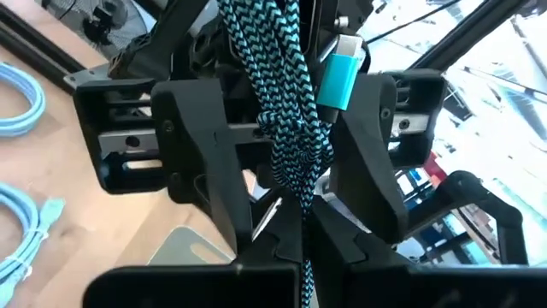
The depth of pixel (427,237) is 3717 mm.
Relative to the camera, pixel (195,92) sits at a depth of 116 mm.
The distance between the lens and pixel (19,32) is 493 mm.
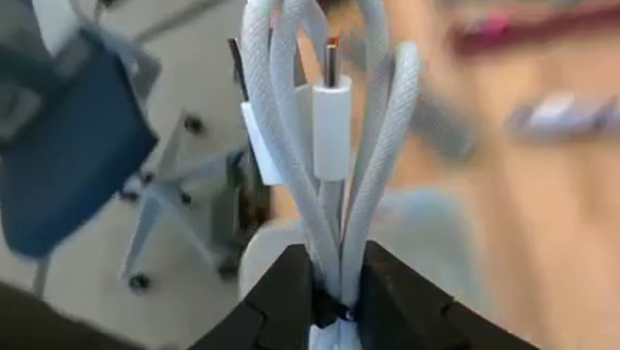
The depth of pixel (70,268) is 1795 mm.
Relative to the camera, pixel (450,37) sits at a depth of 378 mm.
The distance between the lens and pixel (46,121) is 1242 mm.
